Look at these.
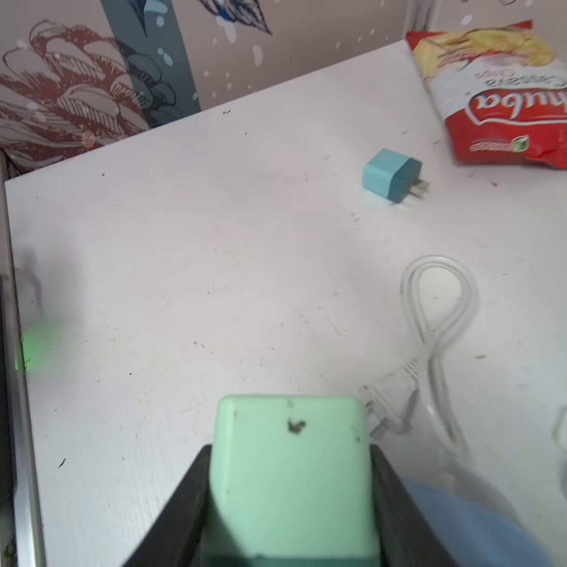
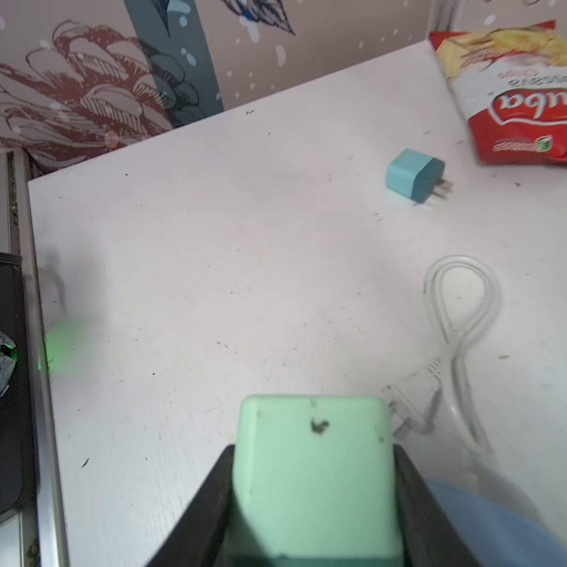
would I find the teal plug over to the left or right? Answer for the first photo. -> right
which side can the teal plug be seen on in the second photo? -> right
